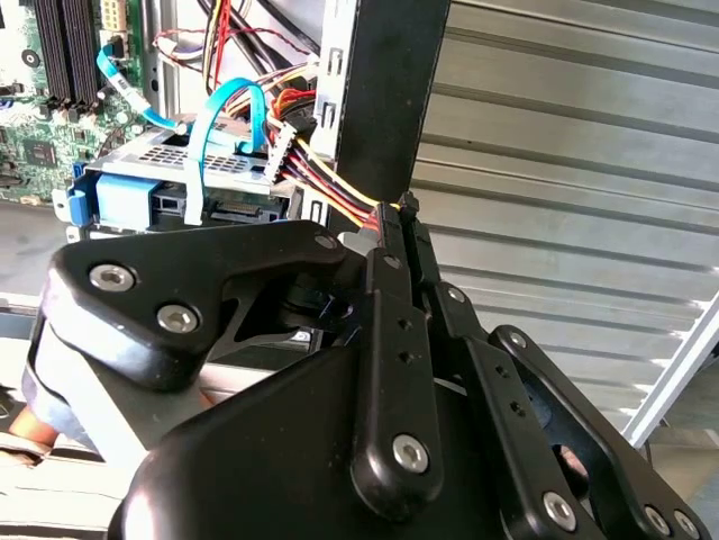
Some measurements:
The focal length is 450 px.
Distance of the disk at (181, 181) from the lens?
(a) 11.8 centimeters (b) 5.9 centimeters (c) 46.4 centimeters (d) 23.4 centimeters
(d) 23.4 centimeters
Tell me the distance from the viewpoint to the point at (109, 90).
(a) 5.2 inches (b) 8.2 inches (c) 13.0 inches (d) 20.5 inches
(c) 13.0 inches
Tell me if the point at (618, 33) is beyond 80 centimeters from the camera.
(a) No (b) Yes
(a) No
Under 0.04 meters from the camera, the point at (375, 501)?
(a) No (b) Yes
(a) No
